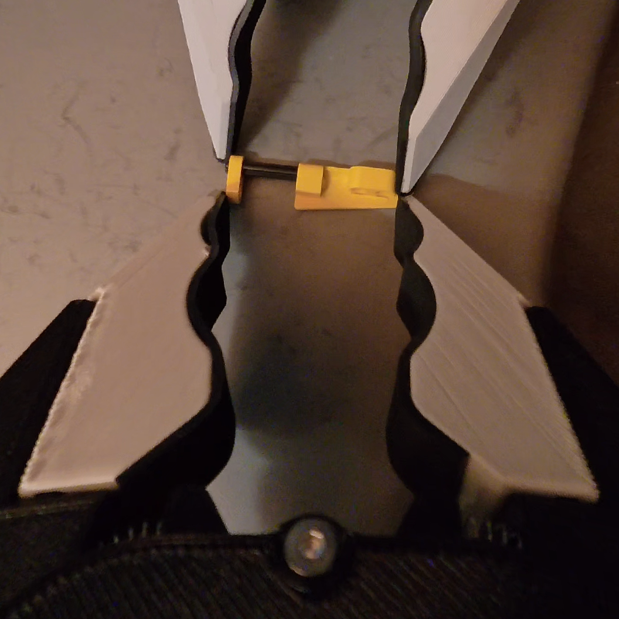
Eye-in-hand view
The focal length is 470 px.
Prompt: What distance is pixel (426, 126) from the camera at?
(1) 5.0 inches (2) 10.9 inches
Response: (1)

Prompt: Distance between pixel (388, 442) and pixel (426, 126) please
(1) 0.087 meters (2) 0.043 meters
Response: (1)

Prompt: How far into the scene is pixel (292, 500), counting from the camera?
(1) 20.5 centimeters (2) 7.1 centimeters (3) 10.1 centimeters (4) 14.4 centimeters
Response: (4)

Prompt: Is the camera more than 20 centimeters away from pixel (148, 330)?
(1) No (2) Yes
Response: (1)

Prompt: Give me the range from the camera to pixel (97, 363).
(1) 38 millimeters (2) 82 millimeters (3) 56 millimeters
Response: (2)

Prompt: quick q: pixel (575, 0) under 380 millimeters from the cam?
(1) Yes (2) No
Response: (1)

